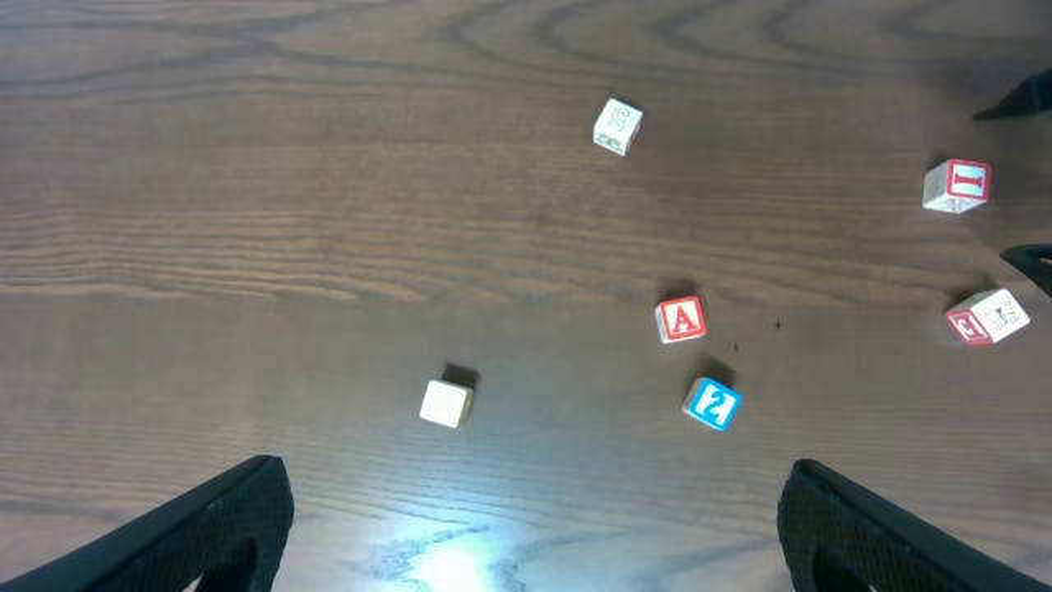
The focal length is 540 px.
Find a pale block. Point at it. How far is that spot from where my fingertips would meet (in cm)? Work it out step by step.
Where the fingertips would meet: pixel (525, 485), depth ≈ 9.5 cm
Pale block: pixel (447, 397), depth ≈ 41.5 cm
Ahead = object depth − fingertip depth = 41.5 − 9.5 = 32.0 cm
Right of the fingertips ≈ -6.3 cm
Down from the fingertips ≈ 4.4 cm
Total distance = √(ahead² + right² + down²) = √(32.0² + (-6.3)² + 4.4²) = 32.9 cm
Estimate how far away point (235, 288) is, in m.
0.48
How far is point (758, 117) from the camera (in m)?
0.46
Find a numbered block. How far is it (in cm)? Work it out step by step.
Position in the image: (988, 318)
Opposite edges: (975, 295), (1000, 339)
Size in pixels = √((1000 − 975)² + (339 − 295)²) = 51 px
Actual size ≈ 3.5 cm
Distance = focal length × actual size ÷ size in pixels = 540 × 3.5 ÷ 51 = 37.1 cm
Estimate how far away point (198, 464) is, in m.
0.46
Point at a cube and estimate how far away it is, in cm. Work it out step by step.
Position in the image: (959, 180)
Opposite edges: (954, 213), (959, 160)
Size in pixels = √((959 − 954)² + (213 − 160)²) = 53 px
Actual size ≈ 4.1 cm
Distance = focal length × actual size ÷ size in pixels = 540 × 4.1 ÷ 53 = 41.8 cm
